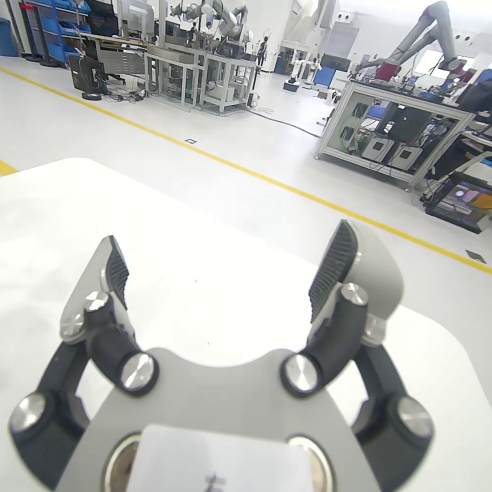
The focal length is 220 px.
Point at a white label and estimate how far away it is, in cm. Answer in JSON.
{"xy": [173, 459], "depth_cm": 4.4}
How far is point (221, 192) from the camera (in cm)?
191.7
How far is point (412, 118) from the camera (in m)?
2.470
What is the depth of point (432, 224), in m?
2.156
